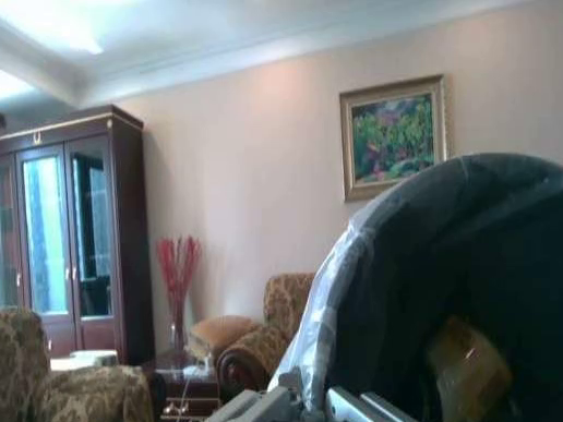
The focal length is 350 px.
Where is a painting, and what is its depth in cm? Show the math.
Location: (392, 132)
Endpoints: (342, 141), (446, 135)
Size in pixels = √((446 − 342)² + (141 − 135)²) = 104 px
Physical size ≈ 77.4 cm
Depth = focal length × physical size / size in pixels = 350 × 77.4 / 104 = 260.5 cm
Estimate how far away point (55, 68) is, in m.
3.157
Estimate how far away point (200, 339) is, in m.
2.579
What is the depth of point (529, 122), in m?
2.552
